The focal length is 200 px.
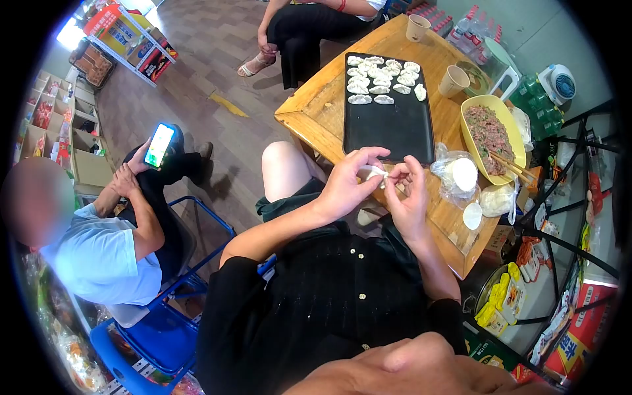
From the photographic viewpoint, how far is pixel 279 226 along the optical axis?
0.342 m

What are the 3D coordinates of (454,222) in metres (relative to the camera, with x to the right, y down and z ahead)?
(0.343, 0.053, 0.436)

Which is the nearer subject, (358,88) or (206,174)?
(358,88)

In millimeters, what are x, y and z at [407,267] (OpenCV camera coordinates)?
(239, 182, 501)

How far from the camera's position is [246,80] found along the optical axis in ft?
3.792

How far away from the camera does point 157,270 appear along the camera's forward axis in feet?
1.550

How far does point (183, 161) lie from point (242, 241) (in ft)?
2.512

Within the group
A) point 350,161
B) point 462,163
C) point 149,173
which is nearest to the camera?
point 350,161

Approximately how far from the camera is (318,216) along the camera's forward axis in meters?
0.318

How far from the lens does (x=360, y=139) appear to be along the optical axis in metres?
0.451

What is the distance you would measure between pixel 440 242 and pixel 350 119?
1.234 ft

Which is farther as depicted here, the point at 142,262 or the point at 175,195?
the point at 175,195

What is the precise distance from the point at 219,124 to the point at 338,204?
3.891 ft

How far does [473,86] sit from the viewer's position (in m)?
0.431

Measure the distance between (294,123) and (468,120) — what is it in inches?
17.30

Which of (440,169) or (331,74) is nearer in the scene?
(440,169)

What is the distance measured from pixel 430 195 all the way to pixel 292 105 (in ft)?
1.335

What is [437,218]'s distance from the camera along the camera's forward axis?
438mm

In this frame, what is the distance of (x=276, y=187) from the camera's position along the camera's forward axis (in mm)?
536

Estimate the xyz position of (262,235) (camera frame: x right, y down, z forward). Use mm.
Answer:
(-104, 62, 349)

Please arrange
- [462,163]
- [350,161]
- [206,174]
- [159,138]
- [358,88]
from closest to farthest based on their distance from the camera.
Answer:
[350,161] < [462,163] < [358,88] < [159,138] < [206,174]

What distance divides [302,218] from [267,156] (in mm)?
287

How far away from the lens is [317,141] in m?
0.453
